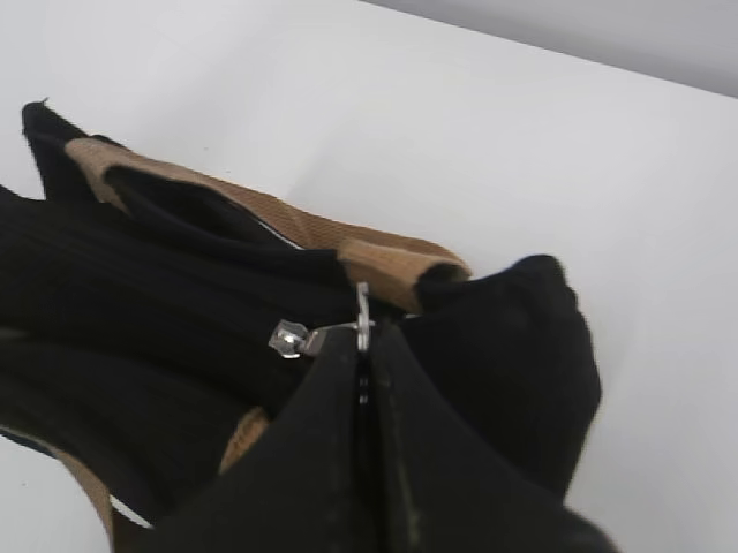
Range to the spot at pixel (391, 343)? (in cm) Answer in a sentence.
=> The spot at pixel (391, 343) has a depth from the camera of 10.7 cm.
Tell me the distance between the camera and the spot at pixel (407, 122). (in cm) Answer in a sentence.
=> Looking through the camera, the spot at pixel (407, 122) is about 38.6 cm away.
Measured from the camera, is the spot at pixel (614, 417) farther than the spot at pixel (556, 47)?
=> no
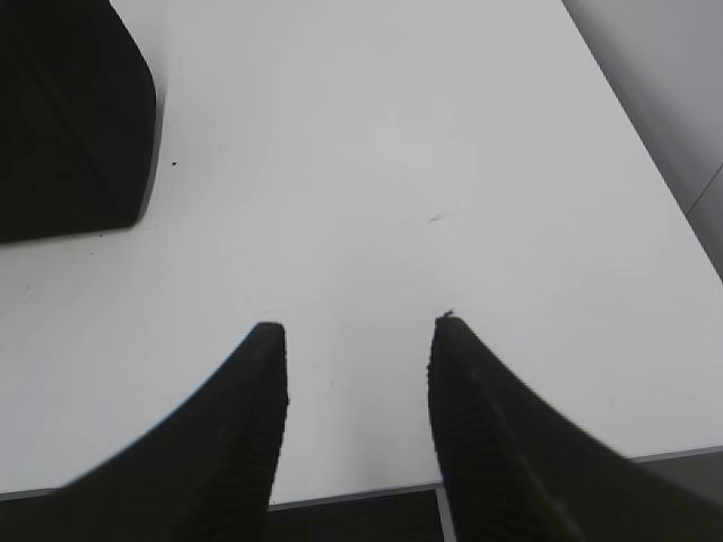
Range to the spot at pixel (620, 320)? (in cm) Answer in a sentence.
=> The spot at pixel (620, 320) has a depth from the camera of 33.7 cm.
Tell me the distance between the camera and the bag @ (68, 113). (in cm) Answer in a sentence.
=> Looking through the camera, the bag @ (68, 113) is about 28.7 cm away.
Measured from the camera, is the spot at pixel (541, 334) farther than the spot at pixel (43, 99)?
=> yes
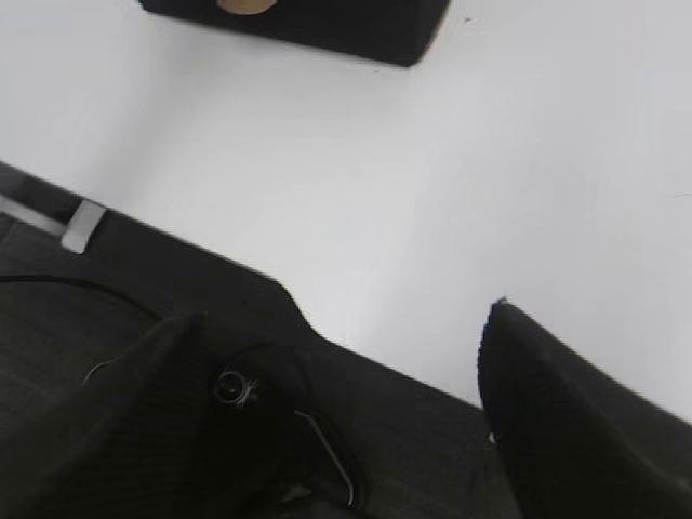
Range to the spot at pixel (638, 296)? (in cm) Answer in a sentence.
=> The spot at pixel (638, 296) has a depth from the camera of 33.1 cm.
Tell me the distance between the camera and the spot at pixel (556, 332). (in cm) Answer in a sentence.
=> Looking through the camera, the spot at pixel (556, 332) is about 33.1 cm away.
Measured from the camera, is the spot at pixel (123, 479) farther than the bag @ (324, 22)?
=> no
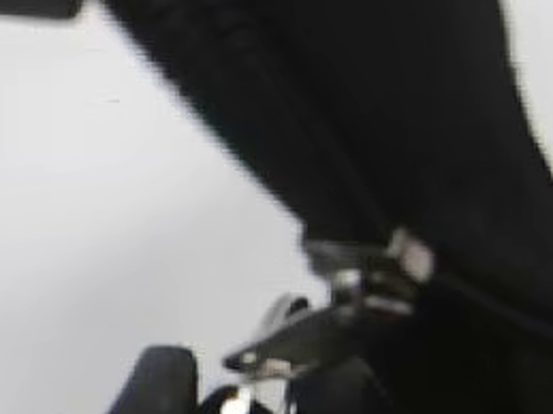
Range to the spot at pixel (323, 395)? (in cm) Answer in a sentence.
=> The spot at pixel (323, 395) has a depth from the camera of 10.4 cm.
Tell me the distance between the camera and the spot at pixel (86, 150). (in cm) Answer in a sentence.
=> Looking through the camera, the spot at pixel (86, 150) is about 35.7 cm away.
